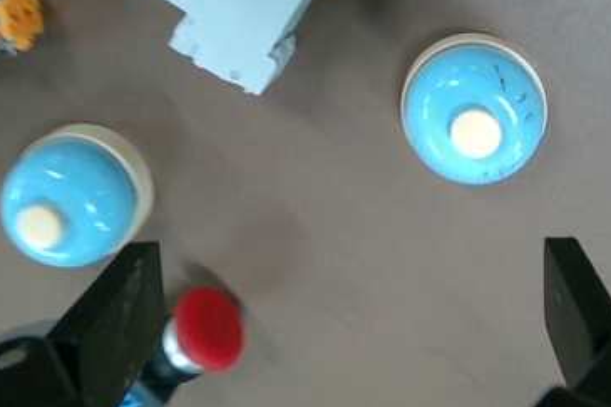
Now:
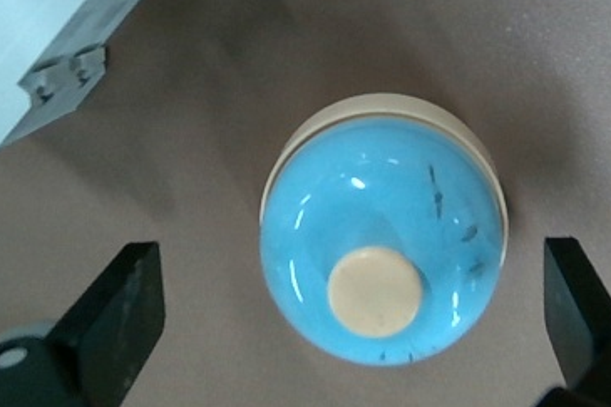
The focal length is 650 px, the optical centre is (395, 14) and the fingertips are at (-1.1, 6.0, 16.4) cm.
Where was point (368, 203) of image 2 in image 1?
[462, 91]
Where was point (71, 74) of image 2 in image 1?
[285, 49]
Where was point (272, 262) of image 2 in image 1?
[415, 133]
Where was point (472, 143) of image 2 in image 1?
[515, 51]
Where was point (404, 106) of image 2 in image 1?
[473, 38]
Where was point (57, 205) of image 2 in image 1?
[278, 129]
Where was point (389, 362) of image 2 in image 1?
[489, 178]
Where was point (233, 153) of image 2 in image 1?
[377, 83]
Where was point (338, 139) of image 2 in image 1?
[440, 62]
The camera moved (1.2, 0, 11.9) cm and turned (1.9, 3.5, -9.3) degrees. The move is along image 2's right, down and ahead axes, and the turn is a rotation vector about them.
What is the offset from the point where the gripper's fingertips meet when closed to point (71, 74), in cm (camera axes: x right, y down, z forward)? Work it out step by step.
Match in image 1: (285, 49)
Lens distortion: small
Without the rotation = (285, 49) rotated by (-1.9, -3.5, 9.3) degrees = (238, 49)
Disparity in x = 238 - 71 = 167 px
Pixels from centre = 238 - 395 = -157 px
Depth = (focal length · move right - pixels from centre · move ahead) / disparity = (650 · 1.2 - (-157) · 11.9) / 167 = (780 - (-1868.3)) / 167 = 2648.3 / 167 = 15.9 cm
Right of the camera = (x - centre x) · depth / focal length = (71 - 395) · 15.9 / 650 = -7.9 cm
Down from the camera = (y - centre y) · depth / focal length = (74 - 14) · 15.9 / 650 = 1.5 cm
From the fingertips = (right, down, depth) - fingertips = (-7.9, 1.5, 15.9) - (-1.1, 6.0, 16.4) = (-6.8, -4.5, -0.5) cm
Between the fingers? no
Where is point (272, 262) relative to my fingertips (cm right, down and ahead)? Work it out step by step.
Match in image 1: (415, 133)
Lens distortion: small
Without the rotation = (415, 133) rotated by (-1.9, -3.5, 9.3) degrees = (354, 154)
Disparity in y = 154 - 262 = -108 px
Pixels from centre = 154 - 14 = 140 px
Depth = (focal length · move down - pixels from centre · move ahead) / disparity = (650 · 0 - 140 · 11.9) / (-108) = (0 - 1666) / (-108) = -1666 / (-108) = 15.4 cm
Right of the camera = (x - centre x) · depth / focal length = (272 - 395) · 15.4 / 650 = -2.9 cm
Down from the camera = (y - centre y) · depth / focal length = (262 - 14) · 15.4 / 650 = 5.9 cm
From the fingertips = (right, down, depth) - fingertips = (-2.9, 5.9, 15.4) - (-1.1, 6.0, 16.4) = (-1.8, -0.1, -1.0) cm
Between the fingers? yes
